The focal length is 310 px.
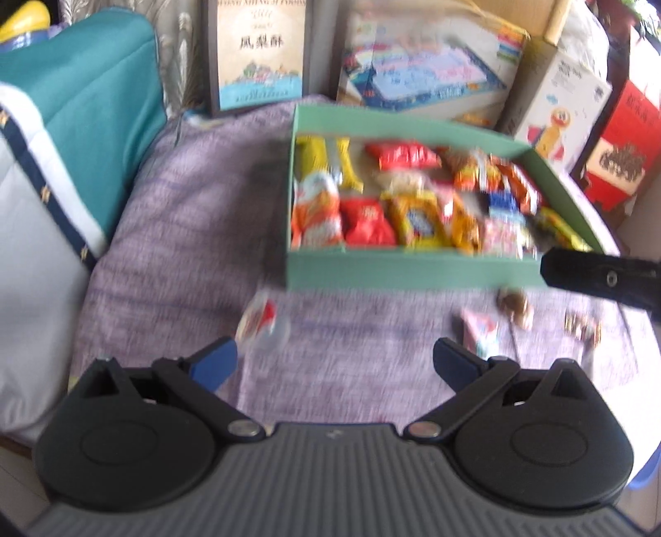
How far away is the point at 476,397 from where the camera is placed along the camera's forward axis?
7.0 centimetres

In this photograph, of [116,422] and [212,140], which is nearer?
[116,422]

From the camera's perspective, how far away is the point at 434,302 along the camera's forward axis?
266mm

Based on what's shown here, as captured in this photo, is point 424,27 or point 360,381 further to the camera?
point 424,27

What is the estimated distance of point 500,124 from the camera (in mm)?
485

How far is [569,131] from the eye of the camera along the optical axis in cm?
39.5

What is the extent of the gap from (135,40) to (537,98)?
0.619 m

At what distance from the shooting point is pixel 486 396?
7.0 centimetres

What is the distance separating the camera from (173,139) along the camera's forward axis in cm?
36.7

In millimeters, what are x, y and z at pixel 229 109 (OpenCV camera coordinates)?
(-158, -237, 406)

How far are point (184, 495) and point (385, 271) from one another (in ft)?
0.702

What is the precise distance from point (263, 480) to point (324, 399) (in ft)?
0.560

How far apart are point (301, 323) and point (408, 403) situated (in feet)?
0.342

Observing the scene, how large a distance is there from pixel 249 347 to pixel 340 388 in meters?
0.074

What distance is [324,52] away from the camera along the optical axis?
412 millimetres

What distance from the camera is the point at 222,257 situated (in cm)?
26.4

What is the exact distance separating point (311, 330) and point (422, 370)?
9.4 centimetres

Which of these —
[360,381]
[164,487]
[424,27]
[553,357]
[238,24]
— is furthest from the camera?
[424,27]

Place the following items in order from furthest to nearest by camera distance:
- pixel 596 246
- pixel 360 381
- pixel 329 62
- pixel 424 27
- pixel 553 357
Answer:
pixel 329 62 → pixel 424 27 → pixel 596 246 → pixel 553 357 → pixel 360 381

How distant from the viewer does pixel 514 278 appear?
0.875 feet

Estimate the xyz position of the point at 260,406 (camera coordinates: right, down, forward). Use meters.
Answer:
(-0.051, 0.099, 0.196)

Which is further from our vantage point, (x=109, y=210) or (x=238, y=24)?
(x=238, y=24)

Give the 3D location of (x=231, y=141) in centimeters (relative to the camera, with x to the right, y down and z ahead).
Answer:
(-13.3, -16.2, 36.4)
